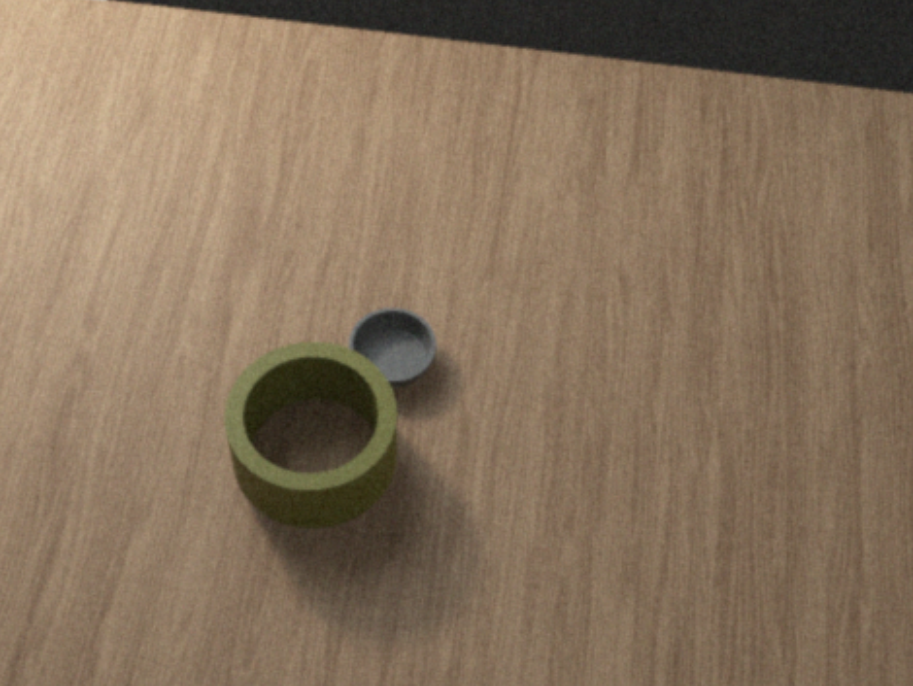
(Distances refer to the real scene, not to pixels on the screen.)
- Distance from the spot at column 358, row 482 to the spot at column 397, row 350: 11.9 centimeters
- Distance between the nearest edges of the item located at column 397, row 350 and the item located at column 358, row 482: 0.7 centimeters
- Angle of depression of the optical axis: 57 deg
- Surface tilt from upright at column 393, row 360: 90 deg
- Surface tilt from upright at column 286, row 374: 0 deg
